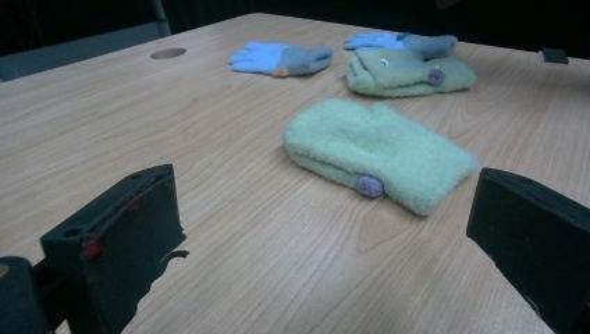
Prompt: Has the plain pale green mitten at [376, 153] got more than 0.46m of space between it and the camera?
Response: no

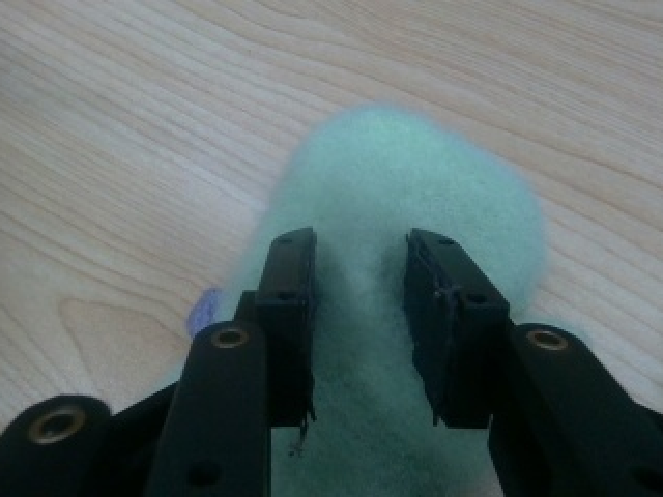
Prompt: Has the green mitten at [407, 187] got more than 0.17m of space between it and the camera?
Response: no

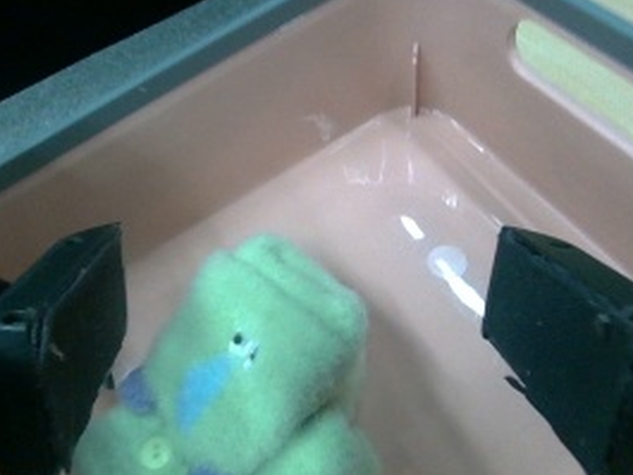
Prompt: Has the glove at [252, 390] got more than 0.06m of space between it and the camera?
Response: yes

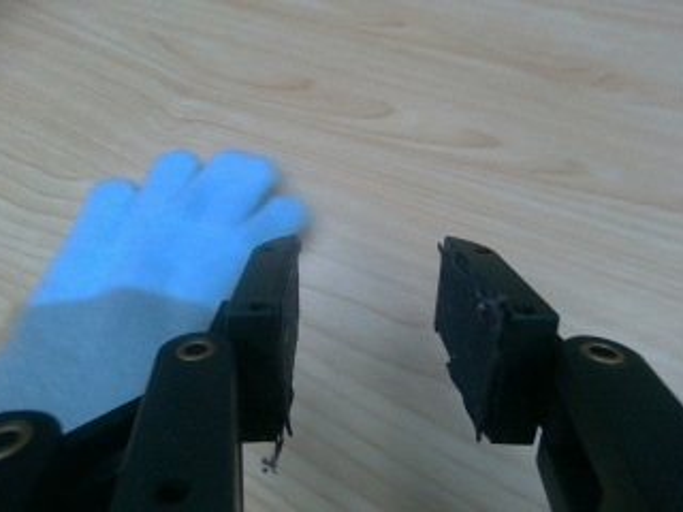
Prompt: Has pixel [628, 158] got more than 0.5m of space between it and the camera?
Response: no

